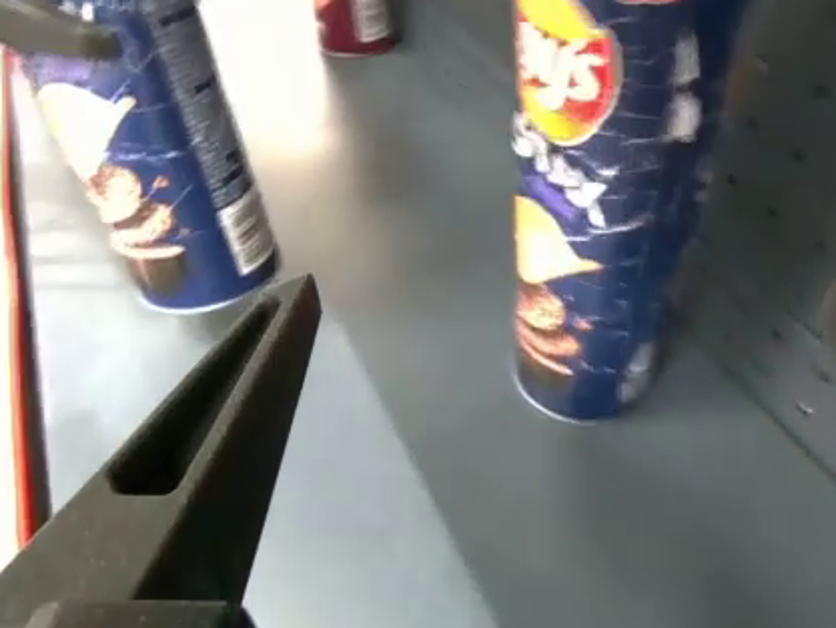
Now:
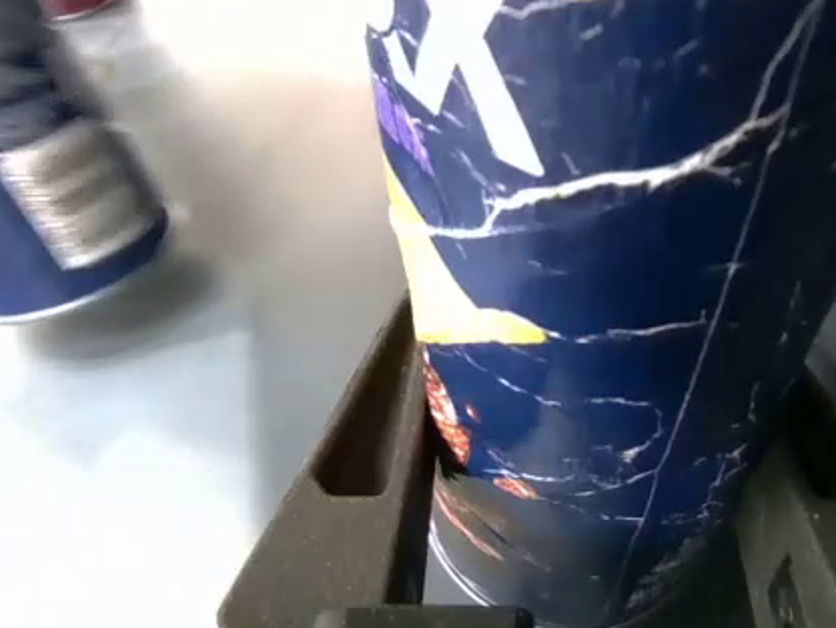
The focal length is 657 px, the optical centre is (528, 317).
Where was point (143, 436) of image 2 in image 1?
hidden
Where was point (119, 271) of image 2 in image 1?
[259, 287]
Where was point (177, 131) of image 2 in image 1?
hidden
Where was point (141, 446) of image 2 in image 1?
hidden
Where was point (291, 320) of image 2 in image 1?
[351, 312]
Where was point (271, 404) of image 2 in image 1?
[355, 361]
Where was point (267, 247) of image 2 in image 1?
[317, 269]
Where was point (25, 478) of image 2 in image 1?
hidden
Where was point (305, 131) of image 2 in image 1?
[315, 188]
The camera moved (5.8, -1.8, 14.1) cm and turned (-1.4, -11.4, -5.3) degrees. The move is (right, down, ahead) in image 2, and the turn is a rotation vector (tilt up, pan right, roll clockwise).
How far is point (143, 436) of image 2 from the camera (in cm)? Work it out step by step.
Same point in image 1: hidden, so can't triangulate
Depth: about 19.9 cm
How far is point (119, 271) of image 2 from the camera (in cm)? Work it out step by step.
Same point in image 1: (259, 287)
Lens distortion: small
Without the rotation = (259, 287) rotated by (1.4, 11.4, 5.3) degrees = (406, 256)
Parallax in x = 406 - 119 = 287 px
Pixels from centre = 406 - 528 = -122 px
Depth = (focal length * move right - pixels from centre * move ahead) / parallax = (657 * 5.8 - (-122) * 14.1) / 287 = (3810.6 - (-1720.2)) / 287 = 5530.8 / 287 = 19.3 cm
